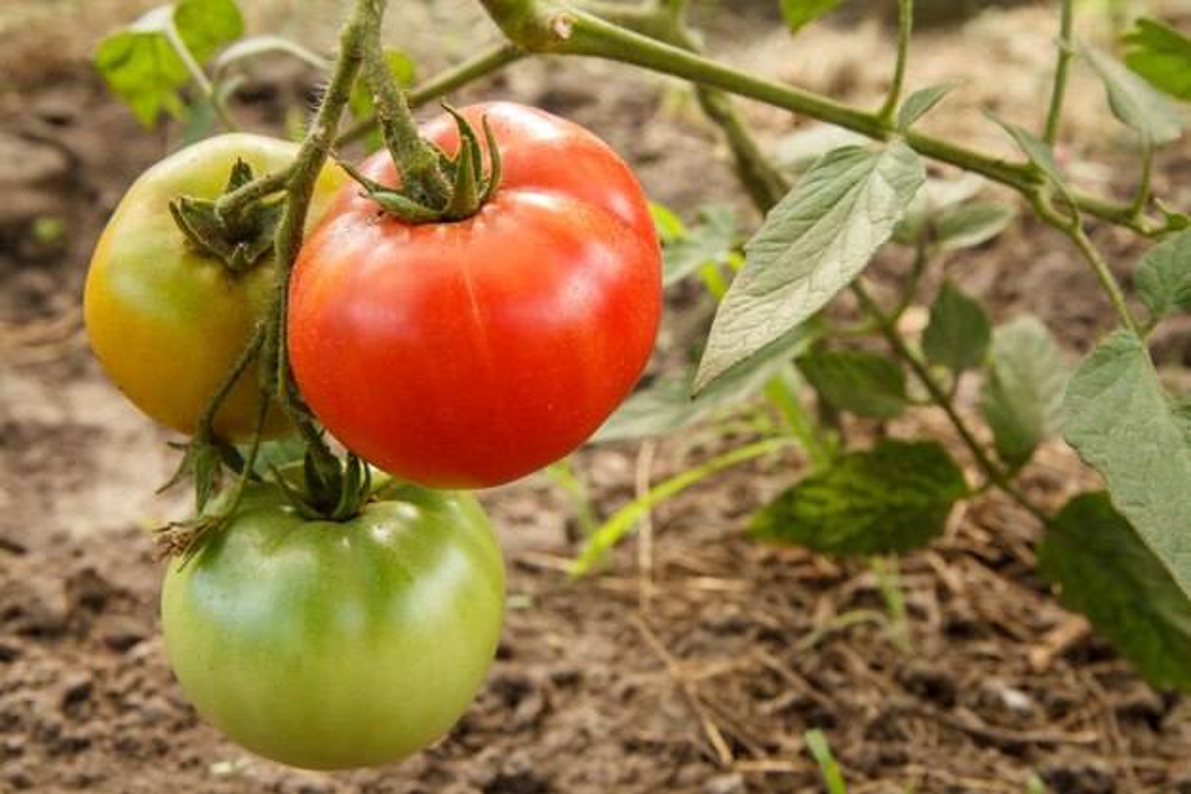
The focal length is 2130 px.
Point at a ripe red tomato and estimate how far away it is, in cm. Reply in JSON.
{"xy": [480, 309], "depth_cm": 42.0}
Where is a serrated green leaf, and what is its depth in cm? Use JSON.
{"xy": [811, 250], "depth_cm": 46.0}
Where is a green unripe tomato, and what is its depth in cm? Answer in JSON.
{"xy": [337, 627], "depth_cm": 47.9}
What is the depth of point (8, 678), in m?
0.640
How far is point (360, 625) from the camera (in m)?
0.480
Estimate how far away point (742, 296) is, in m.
0.446
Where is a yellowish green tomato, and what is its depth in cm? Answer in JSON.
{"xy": [183, 290], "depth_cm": 46.9}
